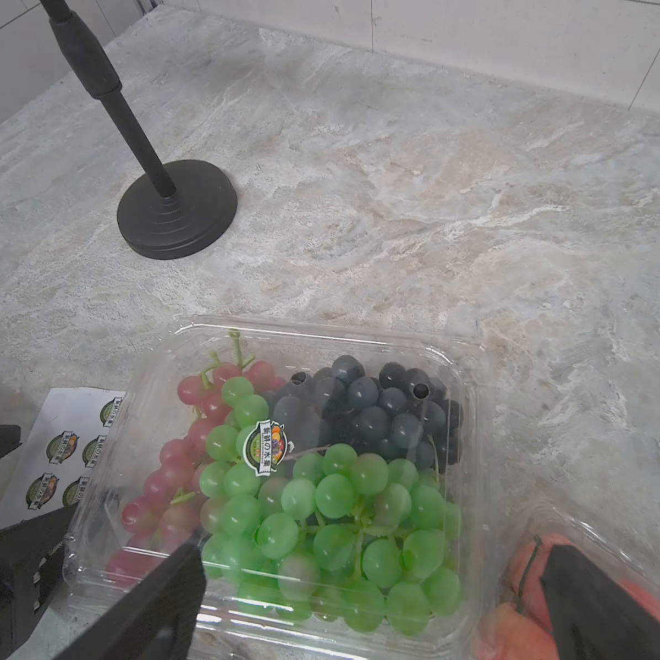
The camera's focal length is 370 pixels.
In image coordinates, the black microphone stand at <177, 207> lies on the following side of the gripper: left.
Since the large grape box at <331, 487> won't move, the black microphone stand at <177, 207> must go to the right in the image to meet it.
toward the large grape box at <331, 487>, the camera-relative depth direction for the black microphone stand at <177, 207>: closer
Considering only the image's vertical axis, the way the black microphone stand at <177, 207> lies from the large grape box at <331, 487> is up.
